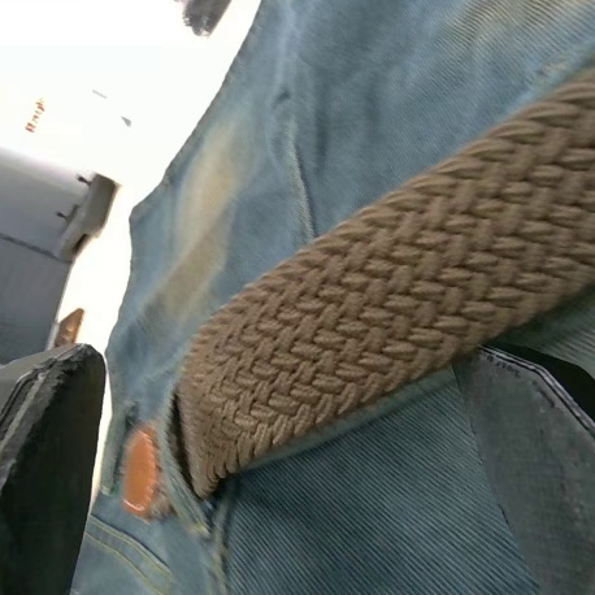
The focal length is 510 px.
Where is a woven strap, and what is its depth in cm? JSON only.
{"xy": [547, 208], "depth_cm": 8.4}
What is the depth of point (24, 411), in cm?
6.7
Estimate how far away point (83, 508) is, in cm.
8.1
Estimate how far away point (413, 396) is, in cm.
10.6
